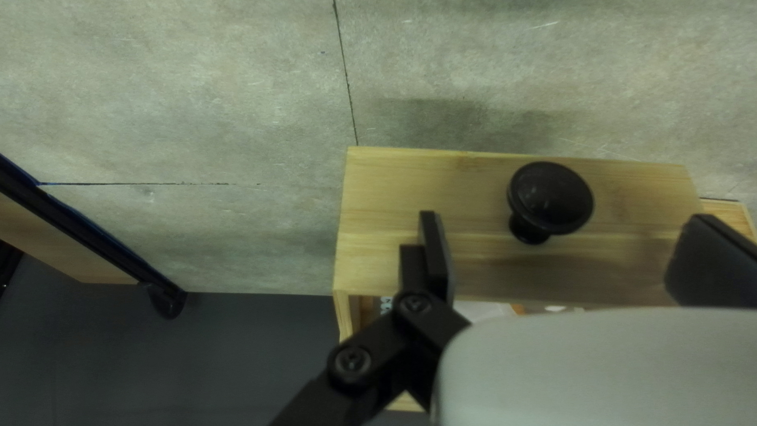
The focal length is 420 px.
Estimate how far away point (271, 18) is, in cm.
23.1
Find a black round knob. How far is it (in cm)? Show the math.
Pixel: (550, 200)
Opposite edges: (533, 162), (559, 234)
Size in the image = √((559 − 533)² + (234 − 162)²) = 77 px
Actual size ≈ 3.0 cm
Distance from the camera = focal length × actual size / size in the image = 420 × 3.0 / 77 = 16.4 cm
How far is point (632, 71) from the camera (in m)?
0.250
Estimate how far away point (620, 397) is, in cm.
6.5
